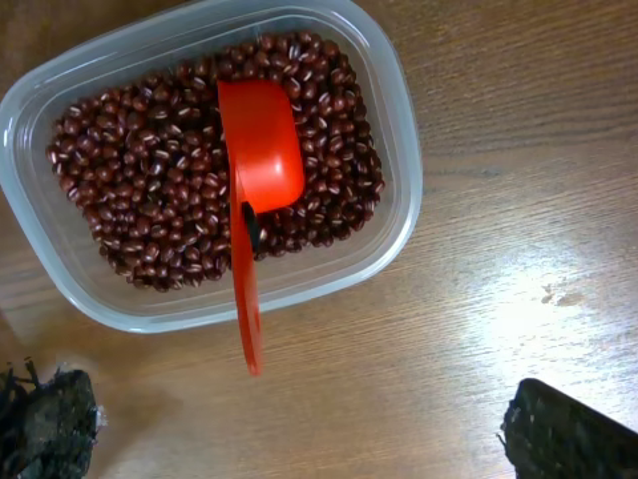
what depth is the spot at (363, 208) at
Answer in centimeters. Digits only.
19.4

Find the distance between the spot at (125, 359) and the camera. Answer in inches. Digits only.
11.2

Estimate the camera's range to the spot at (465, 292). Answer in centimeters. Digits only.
26.2

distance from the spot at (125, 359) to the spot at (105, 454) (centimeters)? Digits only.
8.9

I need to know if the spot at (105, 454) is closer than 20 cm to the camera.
No

